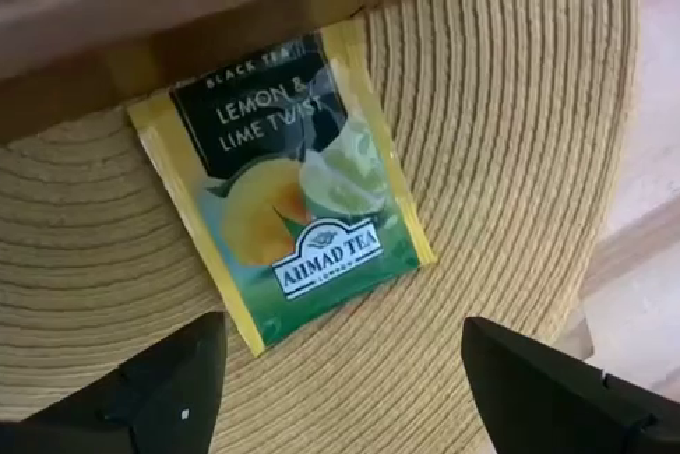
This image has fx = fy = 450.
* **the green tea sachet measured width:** 66 mm
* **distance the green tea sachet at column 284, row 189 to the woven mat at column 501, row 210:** 78 mm
